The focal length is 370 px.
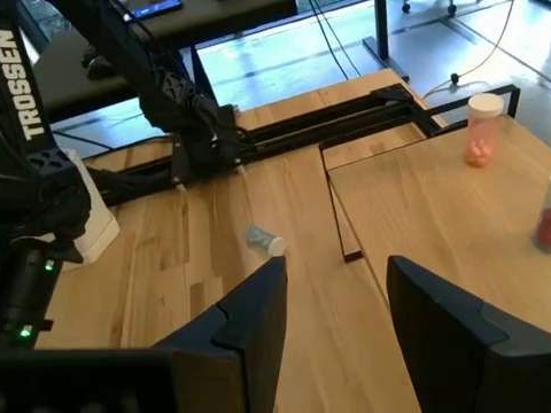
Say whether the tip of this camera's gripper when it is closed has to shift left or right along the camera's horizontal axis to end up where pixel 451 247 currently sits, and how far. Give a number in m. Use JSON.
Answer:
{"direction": "right", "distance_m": 0.113}

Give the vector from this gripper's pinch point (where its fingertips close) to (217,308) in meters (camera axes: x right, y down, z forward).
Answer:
(-0.032, 0.002, -0.033)

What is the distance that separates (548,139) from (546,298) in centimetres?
182.7

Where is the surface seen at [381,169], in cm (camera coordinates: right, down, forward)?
(10.2, -3.6, 34.9)

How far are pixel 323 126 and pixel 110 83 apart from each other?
549mm

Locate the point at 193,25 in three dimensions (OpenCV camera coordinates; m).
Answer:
(-0.186, -0.414, 0.868)

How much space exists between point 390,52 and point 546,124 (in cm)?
120.5

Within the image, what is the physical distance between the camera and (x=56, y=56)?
3.646 ft

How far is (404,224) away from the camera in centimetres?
29.7

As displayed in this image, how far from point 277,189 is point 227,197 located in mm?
81

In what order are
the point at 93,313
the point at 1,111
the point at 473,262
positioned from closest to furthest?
1. the point at 473,262
2. the point at 1,111
3. the point at 93,313

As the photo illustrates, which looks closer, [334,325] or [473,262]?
[473,262]

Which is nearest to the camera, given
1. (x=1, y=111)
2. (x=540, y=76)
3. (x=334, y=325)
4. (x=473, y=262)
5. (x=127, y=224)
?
(x=473, y=262)

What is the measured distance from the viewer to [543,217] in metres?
0.24

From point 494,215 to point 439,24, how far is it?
296.7 centimetres

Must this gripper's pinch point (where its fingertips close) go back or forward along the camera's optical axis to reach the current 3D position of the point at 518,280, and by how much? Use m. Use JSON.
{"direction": "forward", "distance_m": 0.131}

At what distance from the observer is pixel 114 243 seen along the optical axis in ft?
1.95

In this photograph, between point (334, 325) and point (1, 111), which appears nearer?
point (1, 111)

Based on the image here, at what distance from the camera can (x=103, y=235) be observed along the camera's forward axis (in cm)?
58.4

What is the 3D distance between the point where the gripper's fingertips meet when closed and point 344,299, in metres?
0.34

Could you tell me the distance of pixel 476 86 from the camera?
2.03 meters

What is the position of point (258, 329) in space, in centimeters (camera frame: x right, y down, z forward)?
(-0.3, 2.2, 6.8)

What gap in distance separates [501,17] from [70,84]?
2863 mm

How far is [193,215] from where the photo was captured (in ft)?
1.96

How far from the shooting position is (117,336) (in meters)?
0.47

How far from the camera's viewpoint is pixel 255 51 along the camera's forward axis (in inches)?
123.18

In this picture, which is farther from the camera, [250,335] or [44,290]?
[44,290]
